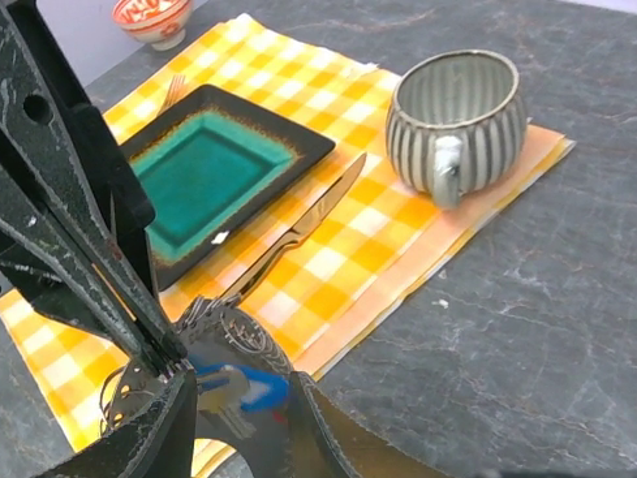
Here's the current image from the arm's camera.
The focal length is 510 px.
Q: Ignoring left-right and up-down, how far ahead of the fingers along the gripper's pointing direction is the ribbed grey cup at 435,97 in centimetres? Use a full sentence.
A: To be level with the ribbed grey cup at 435,97, the gripper must still advance 30.5 centimeters.
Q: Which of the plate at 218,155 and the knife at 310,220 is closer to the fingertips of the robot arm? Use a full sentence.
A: Of the plate at 218,155 and the knife at 310,220, the manipulator's fingertips sit nearer to the knife.
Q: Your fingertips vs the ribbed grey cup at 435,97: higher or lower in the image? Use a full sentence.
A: The fingertips are lower in the image.
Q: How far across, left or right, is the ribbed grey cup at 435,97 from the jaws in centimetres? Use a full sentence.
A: The side offset from the fingertips to the ribbed grey cup at 435,97 works out to 15.0 centimeters right.
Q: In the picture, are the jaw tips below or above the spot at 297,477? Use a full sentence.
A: The jaw tips appear above the spot at 297,477 in the picture.
